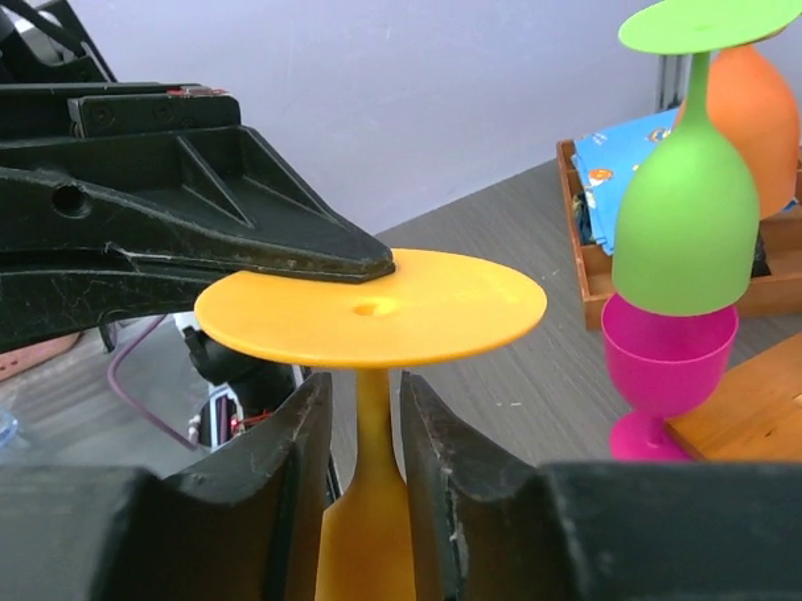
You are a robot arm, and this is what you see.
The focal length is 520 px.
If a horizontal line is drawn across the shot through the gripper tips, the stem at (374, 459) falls below it.
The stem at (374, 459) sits 0.9 in from the gripper's fingertips.
